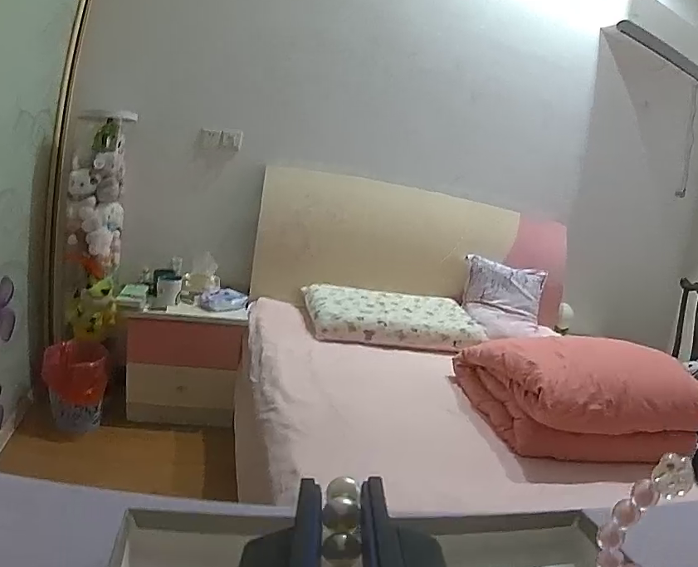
Quick one: depth of the spot at (111, 386)? I need it in metres.
Maybe 1.87 m.
Tell me the distance between the spot at (656, 418) and the spot at (505, 196). I need it in metres.
Looks like 1.41 m.
Determine whether the spot at (345, 404) is positioned farther from the camera than the spot at (505, 196).
nope
What's the length of the vector from the spot at (392, 211) to the spot at (111, 386)? I need it in metres.
Roughly 1.37 m.
I want to know how far the spot at (656, 173) is from the camera. I need it in metres.
Roughly 2.51 m.
I want to know how far the spot at (656, 418) is from the camera. I need it in metres.
Its depth is about 1.14 m.
What depth would a depth sensor at the camera report for the spot at (392, 211)? I need it in metres.
About 2.17 m.
